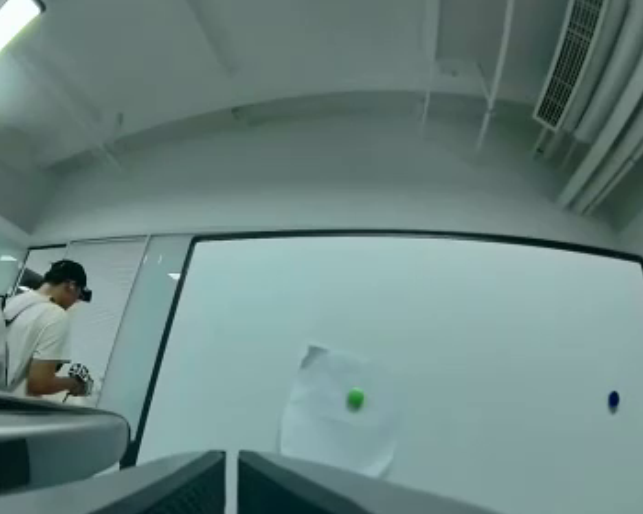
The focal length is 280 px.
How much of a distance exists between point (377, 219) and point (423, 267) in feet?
3.94

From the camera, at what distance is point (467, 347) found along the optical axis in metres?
0.50

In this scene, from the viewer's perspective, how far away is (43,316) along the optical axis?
2.110 feet

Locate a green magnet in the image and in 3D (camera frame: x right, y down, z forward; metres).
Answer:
(353, 401), at (0.068, 0.250, 0.460)

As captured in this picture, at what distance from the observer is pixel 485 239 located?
1.995 feet

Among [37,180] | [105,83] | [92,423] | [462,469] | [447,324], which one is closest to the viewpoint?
[92,423]

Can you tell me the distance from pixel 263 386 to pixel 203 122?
2375 mm

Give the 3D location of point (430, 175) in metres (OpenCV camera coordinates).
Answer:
(0.728, -0.544, 1.904)

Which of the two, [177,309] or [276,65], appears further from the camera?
[276,65]

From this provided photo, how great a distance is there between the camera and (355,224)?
5.721 feet

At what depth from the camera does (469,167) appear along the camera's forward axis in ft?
6.31

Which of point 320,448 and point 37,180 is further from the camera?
point 37,180

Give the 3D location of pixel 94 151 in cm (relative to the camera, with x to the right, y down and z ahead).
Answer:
(-209.8, -117.6, 212.0)

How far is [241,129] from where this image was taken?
7.484 feet

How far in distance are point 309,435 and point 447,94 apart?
2.31 meters

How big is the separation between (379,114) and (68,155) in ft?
9.64

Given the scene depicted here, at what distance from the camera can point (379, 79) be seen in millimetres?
1864

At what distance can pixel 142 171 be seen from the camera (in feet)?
7.17
